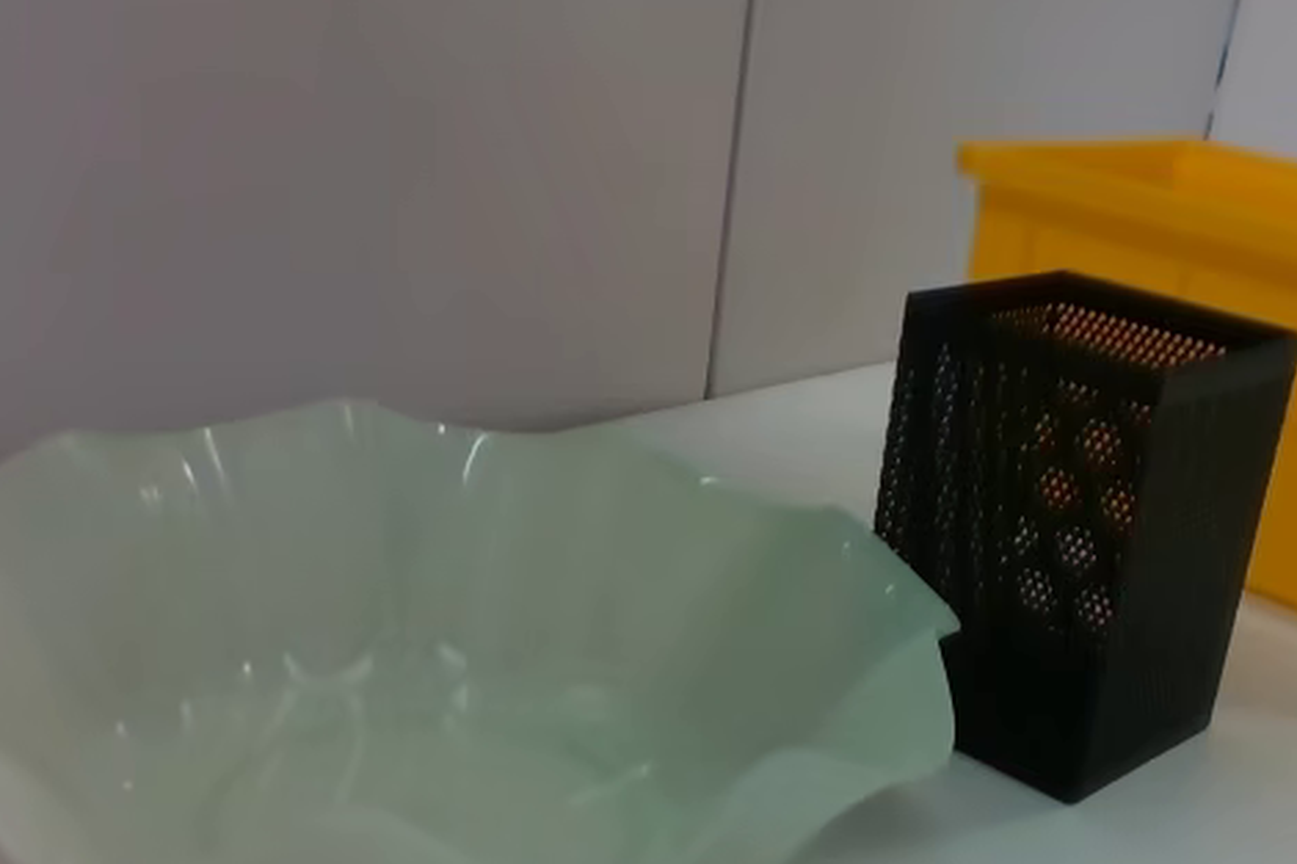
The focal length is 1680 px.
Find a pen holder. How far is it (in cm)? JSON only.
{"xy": [1080, 423], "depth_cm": 37.9}
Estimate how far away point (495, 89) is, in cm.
54.5
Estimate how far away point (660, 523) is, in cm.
42.6
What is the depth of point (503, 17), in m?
0.538
